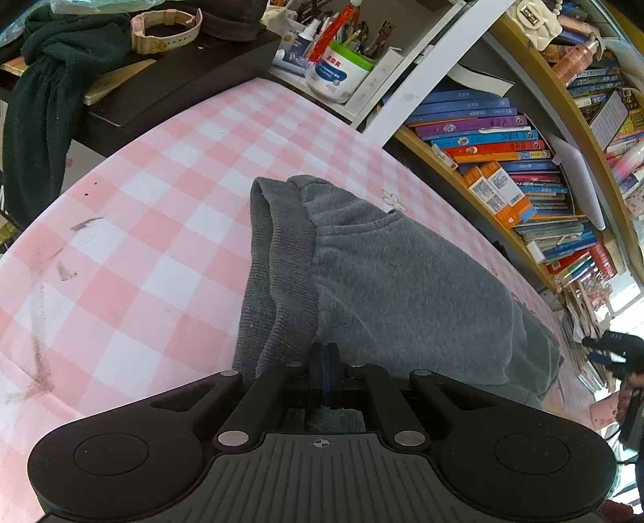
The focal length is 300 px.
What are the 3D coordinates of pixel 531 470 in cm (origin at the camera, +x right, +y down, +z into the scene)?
(4.2, 3.9, 4.0)

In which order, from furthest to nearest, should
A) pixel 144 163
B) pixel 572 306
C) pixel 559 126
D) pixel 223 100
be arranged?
pixel 572 306
pixel 559 126
pixel 223 100
pixel 144 163

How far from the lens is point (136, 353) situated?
0.112 metres

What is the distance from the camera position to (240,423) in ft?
0.213

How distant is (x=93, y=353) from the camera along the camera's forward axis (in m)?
0.099

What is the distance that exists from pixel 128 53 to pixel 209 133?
0.139m

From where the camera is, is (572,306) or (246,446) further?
(572,306)

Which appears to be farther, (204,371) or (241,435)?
(204,371)

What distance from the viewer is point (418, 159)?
0.493m

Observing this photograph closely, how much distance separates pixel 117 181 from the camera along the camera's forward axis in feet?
0.489

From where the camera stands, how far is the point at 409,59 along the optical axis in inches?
14.98

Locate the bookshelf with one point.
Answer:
(503, 169)

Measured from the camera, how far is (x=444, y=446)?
5.4cm

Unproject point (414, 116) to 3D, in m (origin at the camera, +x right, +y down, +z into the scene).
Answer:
(0.164, -0.290, 0.467)

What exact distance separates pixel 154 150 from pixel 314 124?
0.232 meters

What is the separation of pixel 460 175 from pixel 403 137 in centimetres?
14.8

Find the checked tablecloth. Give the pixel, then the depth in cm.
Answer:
[161, 241], 14.9 cm

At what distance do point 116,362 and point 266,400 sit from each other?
3.07 inches

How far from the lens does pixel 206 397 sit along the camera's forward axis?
0.252ft
